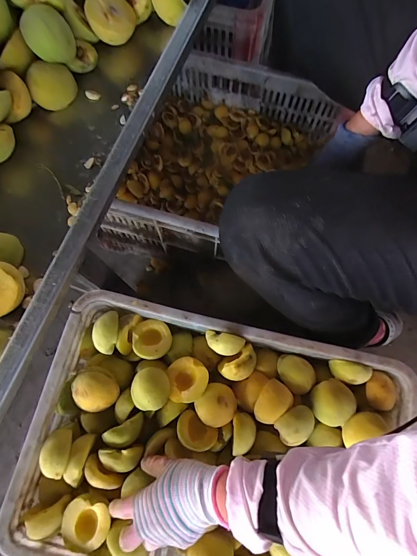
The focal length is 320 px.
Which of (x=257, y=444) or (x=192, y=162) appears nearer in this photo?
(x=257, y=444)

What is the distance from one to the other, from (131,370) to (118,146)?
0.327 metres

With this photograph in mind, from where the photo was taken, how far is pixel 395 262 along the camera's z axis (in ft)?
1.088

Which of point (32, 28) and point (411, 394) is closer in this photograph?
point (32, 28)

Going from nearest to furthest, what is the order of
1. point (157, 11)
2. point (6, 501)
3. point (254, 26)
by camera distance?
point (6, 501) < point (157, 11) < point (254, 26)

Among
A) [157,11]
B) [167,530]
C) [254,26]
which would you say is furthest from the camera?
[254,26]

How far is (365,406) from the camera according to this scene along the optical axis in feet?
1.527

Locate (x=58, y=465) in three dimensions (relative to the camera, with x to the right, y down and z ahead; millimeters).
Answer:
(-200, 250, 415)

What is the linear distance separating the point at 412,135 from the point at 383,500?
0.421m

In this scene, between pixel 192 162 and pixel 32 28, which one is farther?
pixel 192 162

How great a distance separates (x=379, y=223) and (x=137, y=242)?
0.506m

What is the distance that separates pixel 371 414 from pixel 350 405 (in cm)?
2.9

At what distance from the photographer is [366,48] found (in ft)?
3.734

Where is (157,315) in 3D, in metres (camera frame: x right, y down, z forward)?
(-0.079, 0.059, 0.487)

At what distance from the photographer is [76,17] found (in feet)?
1.415

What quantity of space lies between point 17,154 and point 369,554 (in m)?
0.559

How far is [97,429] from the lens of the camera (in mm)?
479

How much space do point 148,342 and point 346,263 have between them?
305mm

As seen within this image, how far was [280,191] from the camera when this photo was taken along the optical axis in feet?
1.137

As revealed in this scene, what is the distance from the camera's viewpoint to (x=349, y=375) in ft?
1.513

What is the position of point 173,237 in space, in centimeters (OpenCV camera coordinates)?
(-6.9, -7.8, 61.6)

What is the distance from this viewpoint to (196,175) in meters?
0.690

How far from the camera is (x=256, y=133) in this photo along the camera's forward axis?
2.189 ft
